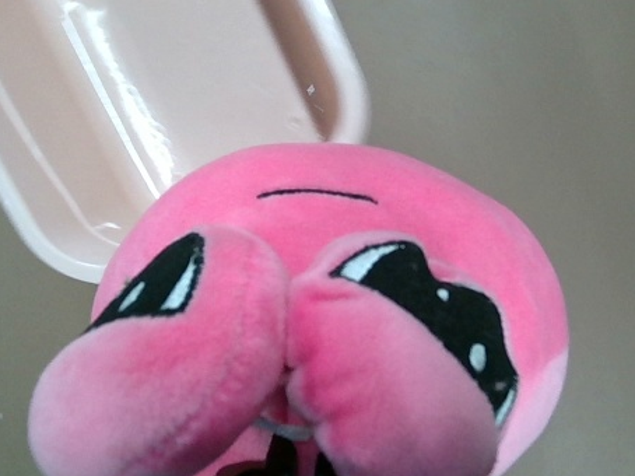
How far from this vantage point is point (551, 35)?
43.6 cm

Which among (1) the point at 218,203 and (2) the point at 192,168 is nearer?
(1) the point at 218,203

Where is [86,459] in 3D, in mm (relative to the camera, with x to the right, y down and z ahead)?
(-37, 36, 89)

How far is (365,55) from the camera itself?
0.452 meters

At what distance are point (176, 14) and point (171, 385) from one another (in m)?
0.438

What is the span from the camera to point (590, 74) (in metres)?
0.436

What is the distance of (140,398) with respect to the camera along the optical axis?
0.091 metres

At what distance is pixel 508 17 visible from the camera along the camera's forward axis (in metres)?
0.437

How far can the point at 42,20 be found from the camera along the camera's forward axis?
1.540 ft

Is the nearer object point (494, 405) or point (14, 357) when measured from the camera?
point (494, 405)

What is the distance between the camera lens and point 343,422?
0.318 ft

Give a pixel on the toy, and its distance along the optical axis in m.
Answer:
[364,245], 0.116 m

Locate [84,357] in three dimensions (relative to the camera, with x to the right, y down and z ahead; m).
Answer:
(-0.041, 0.021, 0.097)

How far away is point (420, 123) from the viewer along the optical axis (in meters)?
0.455

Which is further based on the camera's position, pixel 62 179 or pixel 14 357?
pixel 14 357

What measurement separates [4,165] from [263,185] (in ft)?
0.913

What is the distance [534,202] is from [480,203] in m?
0.318

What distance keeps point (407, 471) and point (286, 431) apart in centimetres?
4.8

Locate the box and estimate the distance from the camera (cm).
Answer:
(154, 65), 47.1 cm
